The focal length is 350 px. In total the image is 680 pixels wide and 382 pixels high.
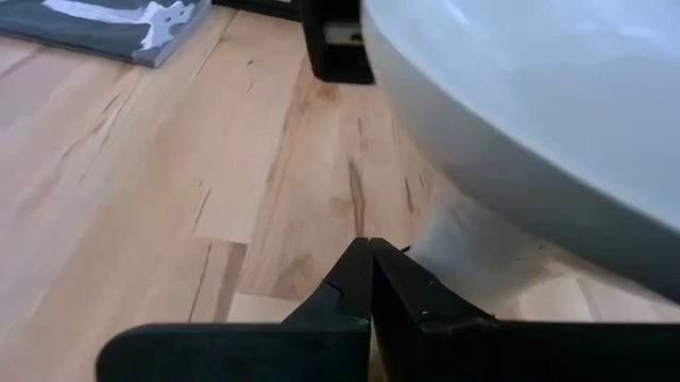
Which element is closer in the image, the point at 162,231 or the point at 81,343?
the point at 81,343

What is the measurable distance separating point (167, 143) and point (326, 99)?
5.59 inches

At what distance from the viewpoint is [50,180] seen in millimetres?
209

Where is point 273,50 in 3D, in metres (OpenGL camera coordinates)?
(-0.072, 0.149, -0.355)

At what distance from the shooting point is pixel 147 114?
262 mm

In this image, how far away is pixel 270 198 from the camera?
231 mm

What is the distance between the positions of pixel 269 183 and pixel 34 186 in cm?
13.9

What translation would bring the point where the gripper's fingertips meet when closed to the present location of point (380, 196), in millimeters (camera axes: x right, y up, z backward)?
(18, 17, -142)

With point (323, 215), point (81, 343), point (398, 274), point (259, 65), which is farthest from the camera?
point (259, 65)

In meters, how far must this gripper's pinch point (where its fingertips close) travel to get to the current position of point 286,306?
0.10

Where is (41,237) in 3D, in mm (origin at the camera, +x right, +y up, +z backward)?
(-164, -24, -186)

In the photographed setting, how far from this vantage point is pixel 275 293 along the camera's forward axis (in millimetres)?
190

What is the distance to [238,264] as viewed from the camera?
19.7 cm

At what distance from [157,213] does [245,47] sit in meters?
0.22

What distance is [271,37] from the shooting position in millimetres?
372

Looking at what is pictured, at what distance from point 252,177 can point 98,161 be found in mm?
100

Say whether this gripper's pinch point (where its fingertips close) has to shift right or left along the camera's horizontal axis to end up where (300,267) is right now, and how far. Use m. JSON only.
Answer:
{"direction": "left", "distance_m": 0.035}

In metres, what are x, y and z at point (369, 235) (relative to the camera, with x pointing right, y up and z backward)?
(0.017, -0.027, -0.228)

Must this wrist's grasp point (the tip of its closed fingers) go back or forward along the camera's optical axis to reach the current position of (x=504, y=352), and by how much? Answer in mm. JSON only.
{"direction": "back", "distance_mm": 73}

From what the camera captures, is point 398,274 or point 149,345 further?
point 398,274

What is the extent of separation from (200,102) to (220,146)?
5.6cm

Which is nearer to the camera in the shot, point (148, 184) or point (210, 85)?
point (148, 184)

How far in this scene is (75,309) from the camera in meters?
0.17

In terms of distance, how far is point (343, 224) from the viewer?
22.9cm

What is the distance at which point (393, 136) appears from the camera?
0.30m

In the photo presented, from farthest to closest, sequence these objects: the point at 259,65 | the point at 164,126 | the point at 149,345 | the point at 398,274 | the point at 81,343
the point at 259,65 > the point at 164,126 > the point at 81,343 > the point at 398,274 > the point at 149,345

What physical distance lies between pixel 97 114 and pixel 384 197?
22.1 cm
